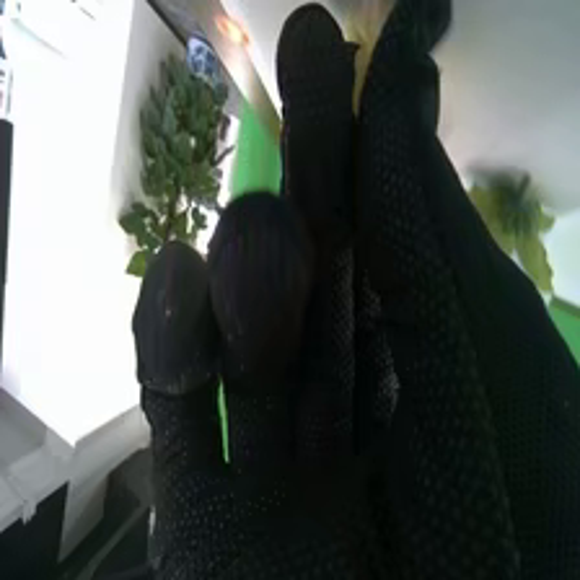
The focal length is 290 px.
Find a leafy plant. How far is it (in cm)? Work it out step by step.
Location: (174, 143)
Edge pixels: (144, 163), (217, 177)
Apparent span = √((217 - 144)² + (177 - 163)²) = 74 px
True span ≈ 66.4 cm
Depth = focal length × true span / apparent span = 290 × 66.4 / 74 = 260.2 cm
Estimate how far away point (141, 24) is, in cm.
249.3
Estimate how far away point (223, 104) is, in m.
2.819
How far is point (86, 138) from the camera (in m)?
2.373
